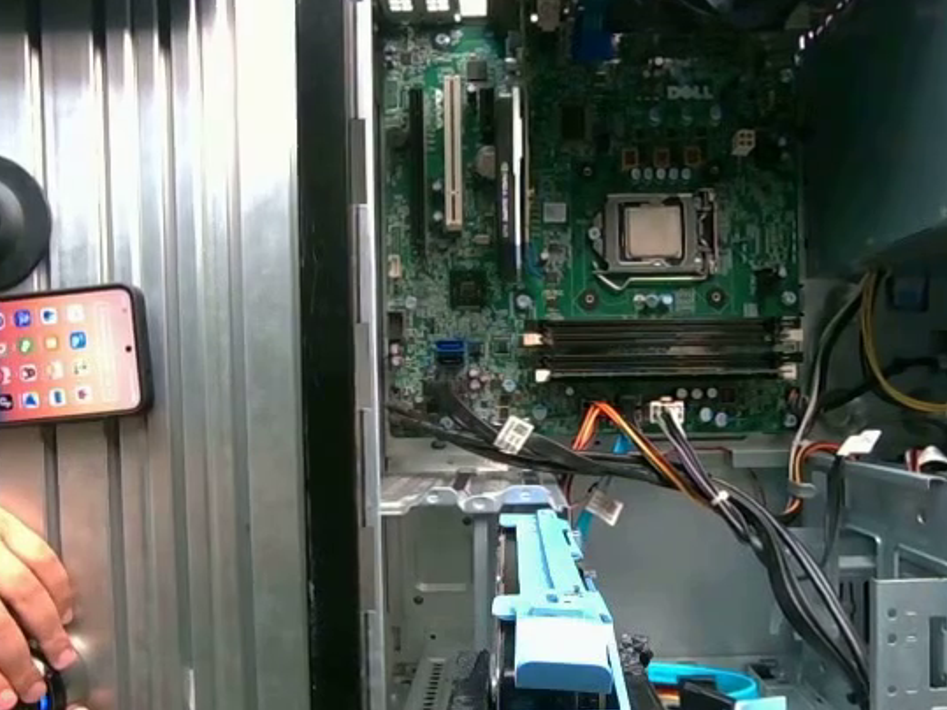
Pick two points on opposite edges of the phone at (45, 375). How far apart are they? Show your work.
Physical span: about 7.6 cm
Endpoints: (38, 295), (49, 421)
Span in the image = sqrt((49 - 38)^2 + (421 - 295)^2) = 126 px
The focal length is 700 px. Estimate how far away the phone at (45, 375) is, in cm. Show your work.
Distance from the camera = focal length * physical span / span in the image = 700 * 7.6 / 126 = 42.2 cm
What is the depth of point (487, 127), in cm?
40.1
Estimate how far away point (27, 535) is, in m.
0.416
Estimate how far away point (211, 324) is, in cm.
42.5
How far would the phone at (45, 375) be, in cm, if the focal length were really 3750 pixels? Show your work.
Distance from the camera = focal length * physical span / span in the image = 3750 * 7.6 / 126 = 226.2 cm
